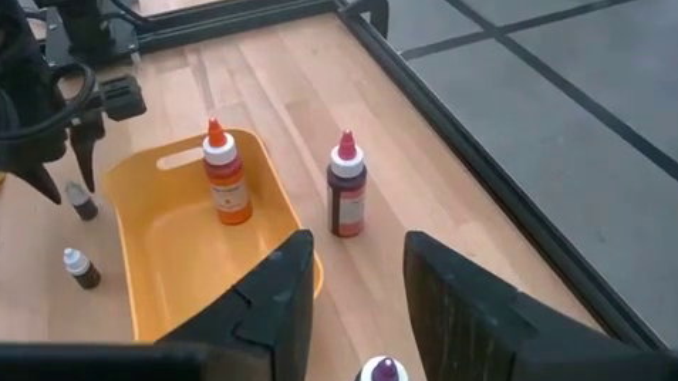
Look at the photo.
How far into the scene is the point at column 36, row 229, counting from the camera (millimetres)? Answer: 446 millimetres
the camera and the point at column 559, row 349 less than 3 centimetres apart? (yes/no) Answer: no
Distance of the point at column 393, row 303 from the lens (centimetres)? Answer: 40.2 centimetres
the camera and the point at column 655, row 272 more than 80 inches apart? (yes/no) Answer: no
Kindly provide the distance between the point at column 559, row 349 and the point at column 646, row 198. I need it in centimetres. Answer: 179.7 centimetres
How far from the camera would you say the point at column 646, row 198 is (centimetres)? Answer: 156.9 centimetres
